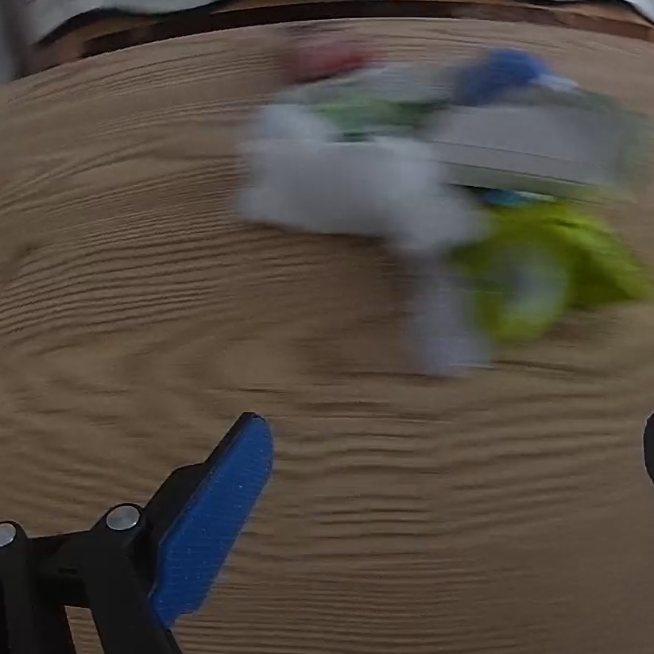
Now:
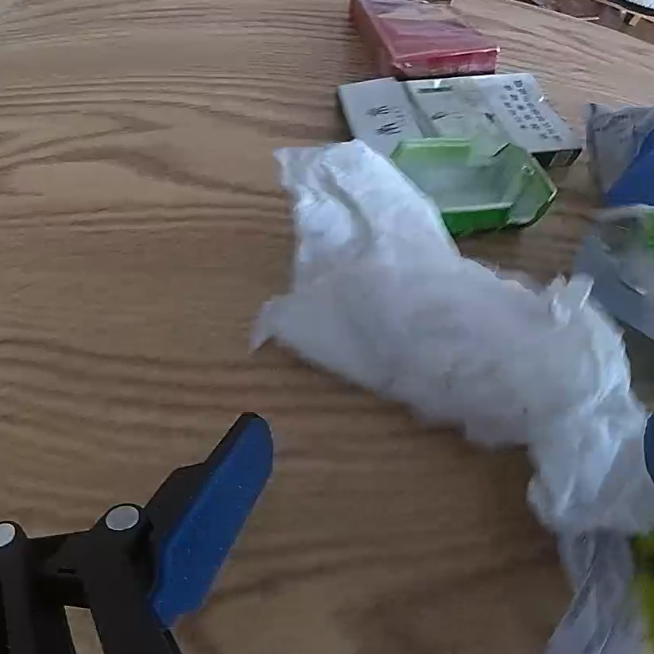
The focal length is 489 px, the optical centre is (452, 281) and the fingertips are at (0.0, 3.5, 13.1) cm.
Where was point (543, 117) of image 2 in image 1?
[416, 85]
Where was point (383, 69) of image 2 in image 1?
[304, 78]
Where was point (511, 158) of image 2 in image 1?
[390, 110]
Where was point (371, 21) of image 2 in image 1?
[294, 52]
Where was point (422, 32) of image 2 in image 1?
[329, 51]
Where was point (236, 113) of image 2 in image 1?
[218, 120]
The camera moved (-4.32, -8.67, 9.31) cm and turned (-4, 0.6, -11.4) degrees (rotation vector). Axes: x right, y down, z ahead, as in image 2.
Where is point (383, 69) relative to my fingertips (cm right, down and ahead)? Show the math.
Match in image 1: (304, 78)
Lens distortion: too large to triangulate
Estimated depth ~ 21.5 cm
Right of the camera ~ -3.3 cm
Down from the camera ~ -10.0 cm
Offset = (right, down, depth) - fingertips = (-3.3, -10.0, 21.5) - (0.0, 3.5, 13.1) = (-3.3, -13.5, 8.4) cm
Would closing now pinch that exact spot? no
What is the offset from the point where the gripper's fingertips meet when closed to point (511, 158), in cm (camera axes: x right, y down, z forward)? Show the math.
Match in image 1: (390, 110)
Lens distortion: too large to triangulate
Estimated depth ~ 18.6 cm
Right of the camera = (x - centre x) * depth / focal length = (511 - 452) * 18.6 / 489 = 2.2 cm
Down from the camera = (y - centre y) * depth / focal length = (158 - 281) * 18.6 / 489 = -4.7 cm
Offset = (right, down, depth) - fingertips = (2.2, -4.7, 18.6) - (0.0, 3.5, 13.1) = (2.2, -8.2, 5.5) cm
Would closing now pinch that exact spot? no
